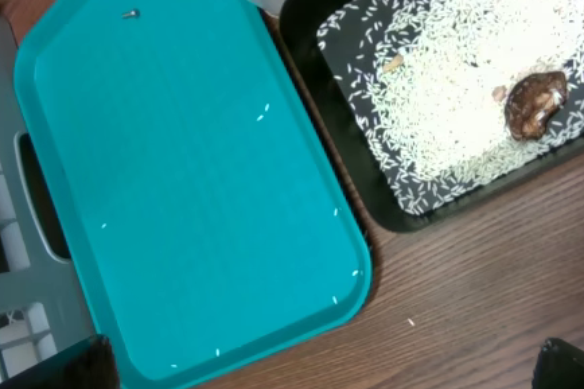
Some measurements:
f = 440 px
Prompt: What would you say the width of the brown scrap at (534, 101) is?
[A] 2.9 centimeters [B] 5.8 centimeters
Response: A

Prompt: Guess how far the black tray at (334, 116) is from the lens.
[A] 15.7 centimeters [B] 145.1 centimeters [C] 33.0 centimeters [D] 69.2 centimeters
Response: C

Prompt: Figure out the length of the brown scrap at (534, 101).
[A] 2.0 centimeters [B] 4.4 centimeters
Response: B

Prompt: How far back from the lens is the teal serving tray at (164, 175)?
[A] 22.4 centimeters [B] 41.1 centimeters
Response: B

